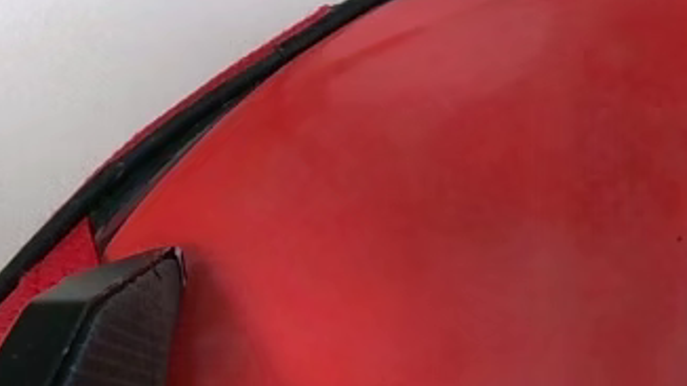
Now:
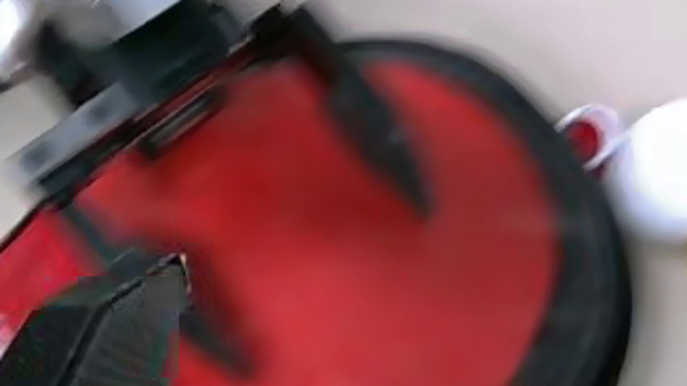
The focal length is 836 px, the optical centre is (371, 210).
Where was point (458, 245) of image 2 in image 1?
out of view
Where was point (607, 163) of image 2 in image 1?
out of view
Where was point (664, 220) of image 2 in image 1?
out of view
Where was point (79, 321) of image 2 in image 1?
on the gripper
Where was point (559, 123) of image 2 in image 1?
out of view
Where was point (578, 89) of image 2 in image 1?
out of view
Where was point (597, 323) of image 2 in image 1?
out of view
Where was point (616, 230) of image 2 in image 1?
out of view
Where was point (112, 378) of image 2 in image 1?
on the gripper
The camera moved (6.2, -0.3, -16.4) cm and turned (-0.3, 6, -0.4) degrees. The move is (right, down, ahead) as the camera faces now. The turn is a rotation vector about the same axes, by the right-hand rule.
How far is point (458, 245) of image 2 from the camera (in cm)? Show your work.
Same point in image 1: out of view, so can't triangulate
Depth by eye ≈ 26.6 cm
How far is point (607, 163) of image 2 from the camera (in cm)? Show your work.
Same point in image 1: out of view, so can't triangulate
Depth by eye ≈ 29.8 cm
